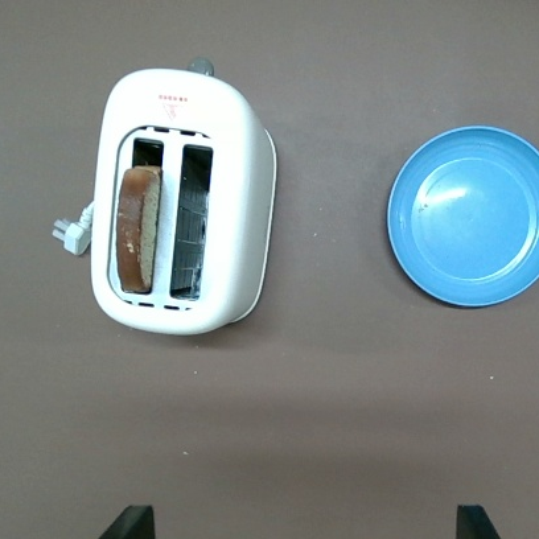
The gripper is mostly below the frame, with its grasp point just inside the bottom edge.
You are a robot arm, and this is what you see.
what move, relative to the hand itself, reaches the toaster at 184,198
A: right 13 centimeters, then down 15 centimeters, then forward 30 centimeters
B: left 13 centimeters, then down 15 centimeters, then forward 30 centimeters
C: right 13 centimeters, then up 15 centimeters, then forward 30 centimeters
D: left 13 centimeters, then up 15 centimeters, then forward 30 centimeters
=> D
